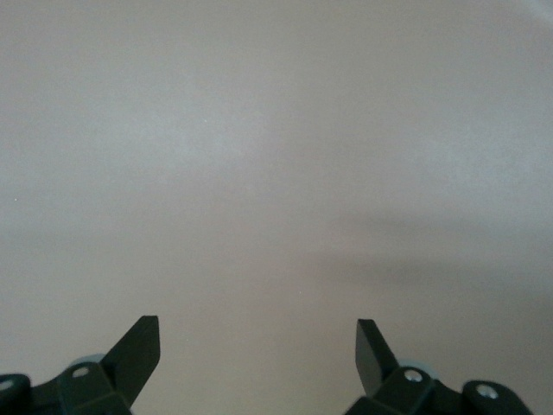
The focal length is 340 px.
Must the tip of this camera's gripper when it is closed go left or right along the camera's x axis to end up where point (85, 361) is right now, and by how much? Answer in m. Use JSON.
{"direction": "left", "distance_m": 0.052}

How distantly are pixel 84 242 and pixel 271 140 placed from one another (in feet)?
1.293

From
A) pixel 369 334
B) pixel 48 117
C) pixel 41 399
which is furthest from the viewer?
pixel 48 117

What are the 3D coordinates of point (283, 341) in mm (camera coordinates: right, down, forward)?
(9, 241, 617)

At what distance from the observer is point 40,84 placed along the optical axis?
0.592 meters

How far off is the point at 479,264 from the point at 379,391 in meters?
0.596

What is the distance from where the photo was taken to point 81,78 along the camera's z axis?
58.8 cm

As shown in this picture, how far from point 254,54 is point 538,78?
1.567 ft

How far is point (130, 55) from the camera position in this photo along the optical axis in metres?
0.581

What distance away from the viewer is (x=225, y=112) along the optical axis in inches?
22.96

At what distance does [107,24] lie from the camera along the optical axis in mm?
578

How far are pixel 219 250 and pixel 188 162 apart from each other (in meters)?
0.167

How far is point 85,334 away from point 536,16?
38.01 inches

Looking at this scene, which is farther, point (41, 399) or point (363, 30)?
point (363, 30)

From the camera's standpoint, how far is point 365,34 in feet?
1.837

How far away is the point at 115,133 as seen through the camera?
59.5 cm

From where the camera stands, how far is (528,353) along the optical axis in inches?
23.48

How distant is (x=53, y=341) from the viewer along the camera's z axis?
2.092ft

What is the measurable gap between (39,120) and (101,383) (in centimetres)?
66.3

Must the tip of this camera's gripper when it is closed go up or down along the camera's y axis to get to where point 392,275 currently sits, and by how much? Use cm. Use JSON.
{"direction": "down", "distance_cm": 5.2}

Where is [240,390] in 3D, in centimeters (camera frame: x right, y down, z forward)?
(-7.3, 33.9, 63.0)

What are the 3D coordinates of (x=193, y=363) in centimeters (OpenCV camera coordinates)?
(-16.3, 28.8, 62.9)

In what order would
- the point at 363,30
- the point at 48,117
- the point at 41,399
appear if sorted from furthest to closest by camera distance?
the point at 48,117 → the point at 363,30 → the point at 41,399

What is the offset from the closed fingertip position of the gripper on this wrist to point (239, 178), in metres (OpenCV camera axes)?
(-0.059, -0.120, 0.429)

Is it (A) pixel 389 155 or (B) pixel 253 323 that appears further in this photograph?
(B) pixel 253 323

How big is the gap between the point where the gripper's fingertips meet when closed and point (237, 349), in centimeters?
50.3
